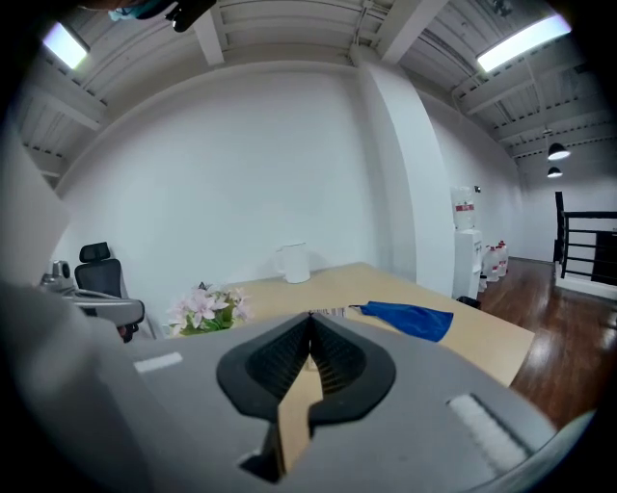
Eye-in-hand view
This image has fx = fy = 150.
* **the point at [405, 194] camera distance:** 871 mm
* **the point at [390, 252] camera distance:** 1094 mm
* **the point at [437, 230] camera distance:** 881 mm
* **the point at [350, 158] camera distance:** 997 mm
